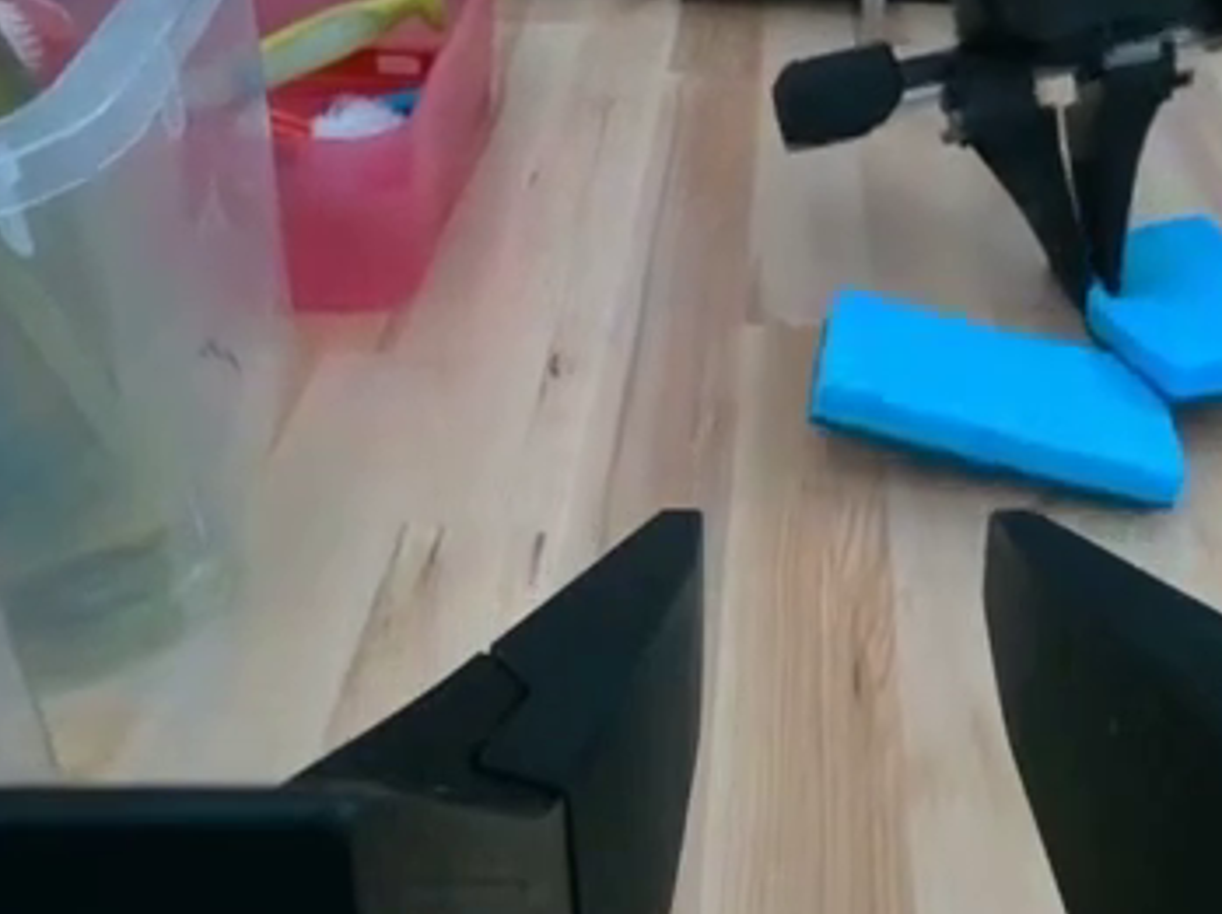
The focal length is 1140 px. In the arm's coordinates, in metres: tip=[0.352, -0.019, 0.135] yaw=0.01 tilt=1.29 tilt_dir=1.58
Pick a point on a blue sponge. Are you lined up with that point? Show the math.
Blue sponge: at (971, 393)
Going straight down, the gripper lands: below the picture
Error right in the picture: about 0.054 m
Error up in the picture: about 0.185 m
Picture right, in the arm's axes = (cos(yaw), sin(yaw)) = (cos(0.01), sin(0.01)) = (1.000, 0.010)
Picture up, in the arm's axes = (-sin(yaw), cos(yaw)) = (-0.010, 1.000)
Move = error right * picture right + error up * picture up = 0.054 * (1.000, 0.010) + 0.185 * (-0.010, 1.000) = (0.052, 0.186) m
Goal = tip + move = (0.352, -0.019) + (0.052, 0.186) = (0.404, 0.167) m
Length of the move = sqrt(0.052^2 + 0.186^2) = 0.193 m
Lined up (within 0.02 m)? 0.193 >= 0.02, so no
